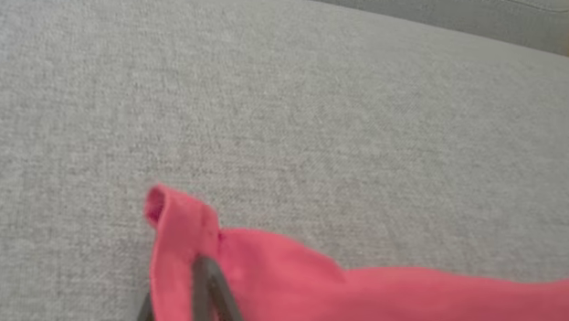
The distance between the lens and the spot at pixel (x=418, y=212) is fourteen centimetres.
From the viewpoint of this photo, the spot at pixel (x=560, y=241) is sixteen centimetres away.
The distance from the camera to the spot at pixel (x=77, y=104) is twelve centimetres.
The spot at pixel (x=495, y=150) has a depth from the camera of eighteen centimetres.
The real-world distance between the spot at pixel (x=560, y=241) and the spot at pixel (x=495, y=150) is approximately four centimetres.
